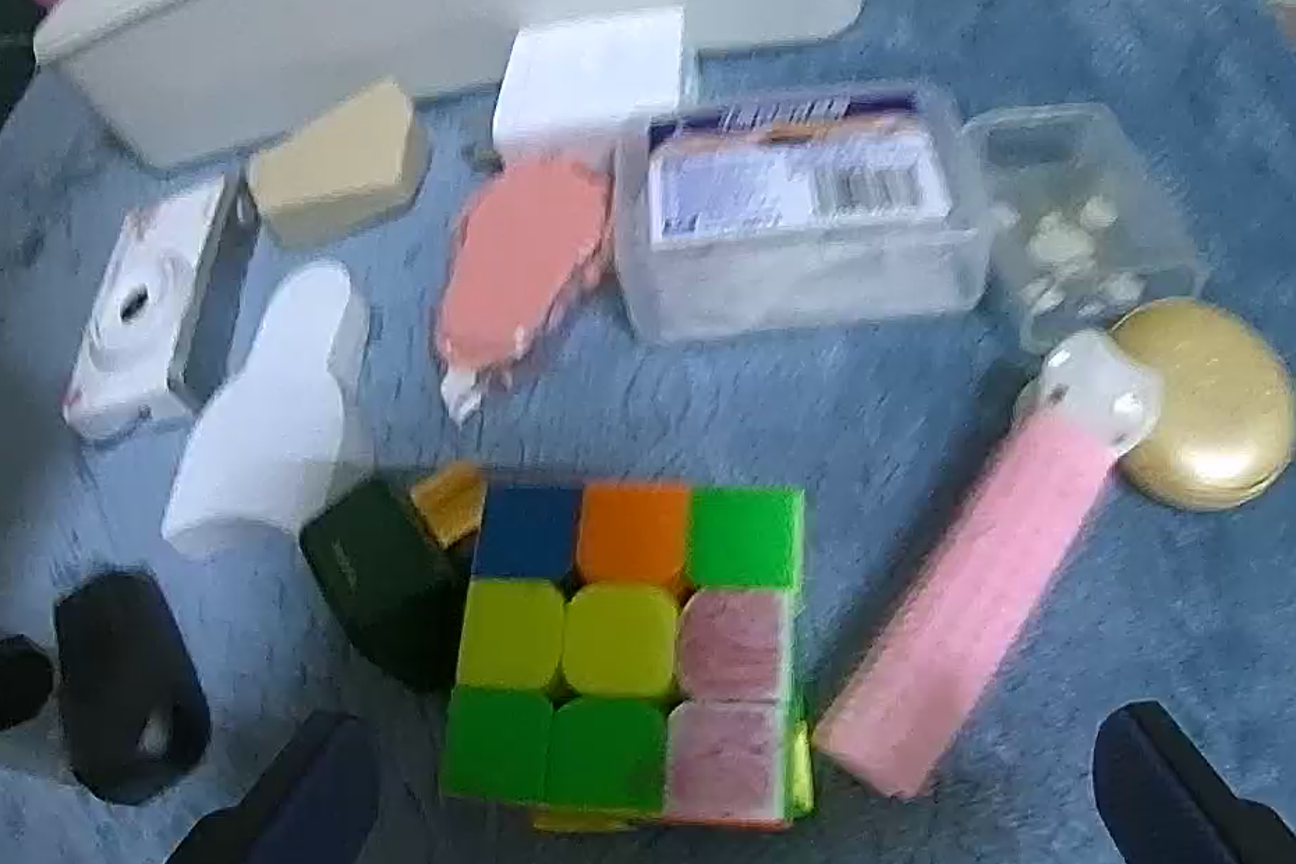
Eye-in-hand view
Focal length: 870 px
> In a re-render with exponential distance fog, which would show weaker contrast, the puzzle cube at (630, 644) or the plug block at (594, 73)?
The plug block
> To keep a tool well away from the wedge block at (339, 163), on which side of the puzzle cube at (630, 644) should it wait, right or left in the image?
Right
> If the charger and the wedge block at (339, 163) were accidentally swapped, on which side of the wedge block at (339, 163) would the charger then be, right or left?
Right
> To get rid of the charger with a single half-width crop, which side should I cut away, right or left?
Left
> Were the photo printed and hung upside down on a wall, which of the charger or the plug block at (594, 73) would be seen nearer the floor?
The plug block
